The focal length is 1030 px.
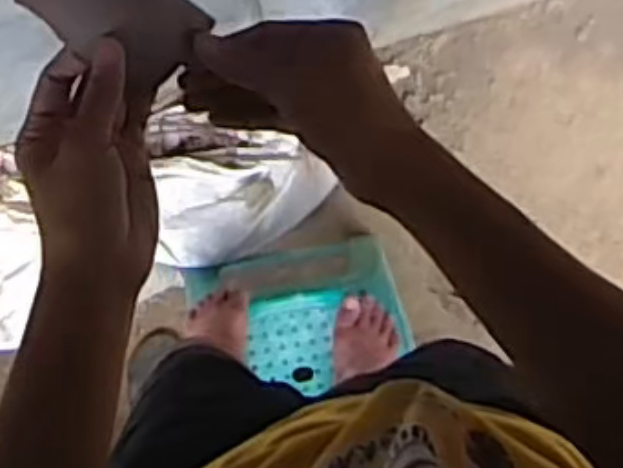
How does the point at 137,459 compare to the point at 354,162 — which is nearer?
the point at 354,162

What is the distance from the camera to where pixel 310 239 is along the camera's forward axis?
1.783m

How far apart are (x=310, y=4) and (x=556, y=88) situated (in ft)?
3.075

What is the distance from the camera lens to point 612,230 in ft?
6.465

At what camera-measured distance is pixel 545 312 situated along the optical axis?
0.531m

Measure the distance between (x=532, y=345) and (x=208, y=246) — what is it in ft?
3.762

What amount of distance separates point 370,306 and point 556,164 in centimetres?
66.9

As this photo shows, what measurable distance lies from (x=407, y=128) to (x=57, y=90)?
19.2cm

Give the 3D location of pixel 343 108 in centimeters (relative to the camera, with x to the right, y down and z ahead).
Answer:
(1.7, -6.8, 55.5)

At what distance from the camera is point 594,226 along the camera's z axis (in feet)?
6.512

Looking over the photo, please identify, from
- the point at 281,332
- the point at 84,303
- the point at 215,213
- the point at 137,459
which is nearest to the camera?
the point at 84,303

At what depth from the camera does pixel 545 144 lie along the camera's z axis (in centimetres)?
195.4

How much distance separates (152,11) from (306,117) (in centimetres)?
10.3

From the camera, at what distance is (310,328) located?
148.3cm

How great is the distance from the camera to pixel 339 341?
147.9cm

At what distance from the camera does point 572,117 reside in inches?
76.47

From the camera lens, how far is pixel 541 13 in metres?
1.957

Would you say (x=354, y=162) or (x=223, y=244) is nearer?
(x=354, y=162)

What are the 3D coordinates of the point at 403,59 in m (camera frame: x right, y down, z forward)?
(0.169, -0.323, 1.908)

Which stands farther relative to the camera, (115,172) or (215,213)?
(215,213)

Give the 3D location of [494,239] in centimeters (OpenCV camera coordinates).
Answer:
(9.4, 0.3, 54.0)

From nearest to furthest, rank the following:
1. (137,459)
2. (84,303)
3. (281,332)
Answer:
(84,303) < (137,459) < (281,332)

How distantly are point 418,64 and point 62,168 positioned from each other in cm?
146.1
